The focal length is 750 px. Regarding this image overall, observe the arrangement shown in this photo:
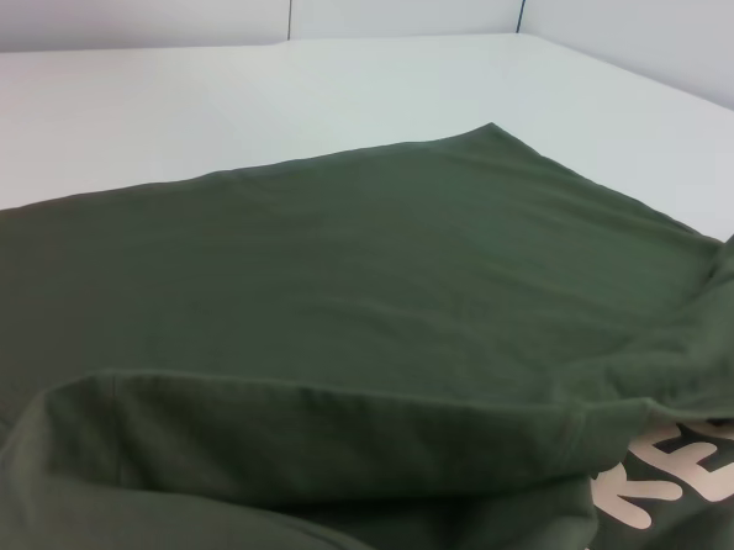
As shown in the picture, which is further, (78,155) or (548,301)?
(78,155)

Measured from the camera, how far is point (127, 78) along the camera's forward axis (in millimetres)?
688

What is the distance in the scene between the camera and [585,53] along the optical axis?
3.336 ft

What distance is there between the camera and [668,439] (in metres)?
0.324

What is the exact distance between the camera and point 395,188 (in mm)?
552

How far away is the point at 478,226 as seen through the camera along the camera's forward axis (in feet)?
1.684

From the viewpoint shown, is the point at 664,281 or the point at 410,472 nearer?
the point at 410,472

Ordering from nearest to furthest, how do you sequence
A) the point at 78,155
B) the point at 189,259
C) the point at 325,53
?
the point at 189,259 < the point at 78,155 < the point at 325,53

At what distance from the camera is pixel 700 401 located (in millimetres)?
340

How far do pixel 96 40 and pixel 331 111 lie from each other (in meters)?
0.264

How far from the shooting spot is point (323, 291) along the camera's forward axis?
1.359 ft

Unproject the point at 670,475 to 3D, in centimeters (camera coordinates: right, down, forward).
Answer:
(12.0, 8.0, 30.3)

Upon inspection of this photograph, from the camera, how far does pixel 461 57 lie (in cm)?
92.0

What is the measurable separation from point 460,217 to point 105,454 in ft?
1.017

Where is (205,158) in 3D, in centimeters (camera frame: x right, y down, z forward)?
(-11.9, -8.6, 55.6)

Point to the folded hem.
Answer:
[310, 407]

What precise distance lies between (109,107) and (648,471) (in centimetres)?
49.9

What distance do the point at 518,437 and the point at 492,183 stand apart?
357mm
